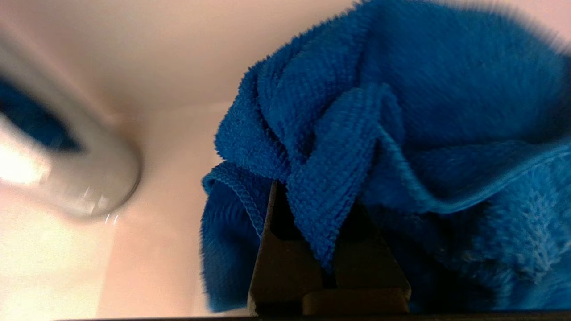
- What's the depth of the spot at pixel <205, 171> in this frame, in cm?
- 14.6 cm
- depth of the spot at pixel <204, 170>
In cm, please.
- 14.6 cm
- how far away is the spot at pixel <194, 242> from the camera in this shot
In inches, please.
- 5.1 in
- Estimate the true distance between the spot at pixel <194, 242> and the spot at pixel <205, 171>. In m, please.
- 0.035 m
